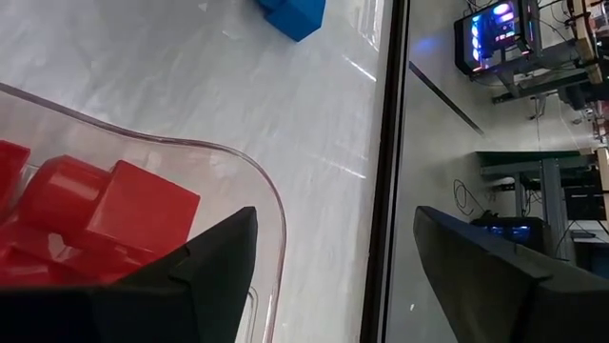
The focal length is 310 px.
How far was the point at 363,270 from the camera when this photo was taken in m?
0.310

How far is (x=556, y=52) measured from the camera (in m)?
2.683

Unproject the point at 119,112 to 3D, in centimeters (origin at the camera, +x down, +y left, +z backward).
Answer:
(-3.6, 11.2, -18.4)

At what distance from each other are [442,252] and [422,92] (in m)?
2.413

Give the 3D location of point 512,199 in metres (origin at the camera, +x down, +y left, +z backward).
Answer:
(0.261, -2.016, -2.950)

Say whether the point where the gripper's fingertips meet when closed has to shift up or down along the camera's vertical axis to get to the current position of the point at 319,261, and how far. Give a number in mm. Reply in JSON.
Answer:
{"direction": "down", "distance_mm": 61}

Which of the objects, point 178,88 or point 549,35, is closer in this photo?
point 178,88

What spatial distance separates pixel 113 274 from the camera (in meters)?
0.127

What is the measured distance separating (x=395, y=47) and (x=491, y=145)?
3.238 m

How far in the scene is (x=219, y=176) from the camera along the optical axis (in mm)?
223

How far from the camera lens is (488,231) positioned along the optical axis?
98.08 inches

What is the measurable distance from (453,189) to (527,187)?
3.114ft

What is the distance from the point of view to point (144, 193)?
130 mm

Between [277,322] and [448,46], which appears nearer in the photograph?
[277,322]

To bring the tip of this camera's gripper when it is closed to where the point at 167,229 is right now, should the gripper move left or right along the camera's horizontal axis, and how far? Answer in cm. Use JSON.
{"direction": "left", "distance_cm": 7.0}

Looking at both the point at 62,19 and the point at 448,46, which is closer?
the point at 62,19

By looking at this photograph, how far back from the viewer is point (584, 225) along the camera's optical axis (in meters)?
2.401

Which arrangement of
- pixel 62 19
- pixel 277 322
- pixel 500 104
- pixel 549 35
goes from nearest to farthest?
pixel 62 19, pixel 277 322, pixel 549 35, pixel 500 104

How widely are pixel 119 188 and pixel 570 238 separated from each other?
3066 mm

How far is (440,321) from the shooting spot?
204.9cm

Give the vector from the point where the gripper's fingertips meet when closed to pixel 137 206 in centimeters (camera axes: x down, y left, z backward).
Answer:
(-0.5, 8.0, -1.7)

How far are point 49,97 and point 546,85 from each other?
399.7cm

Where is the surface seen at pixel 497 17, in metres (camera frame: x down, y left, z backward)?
(-1.395, -1.737, -2.737)

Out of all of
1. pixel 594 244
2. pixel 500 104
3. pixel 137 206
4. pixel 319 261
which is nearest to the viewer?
pixel 137 206

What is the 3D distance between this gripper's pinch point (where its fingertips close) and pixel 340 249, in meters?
0.192

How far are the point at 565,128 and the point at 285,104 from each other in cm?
462.9

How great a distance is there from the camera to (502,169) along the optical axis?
274.7 centimetres
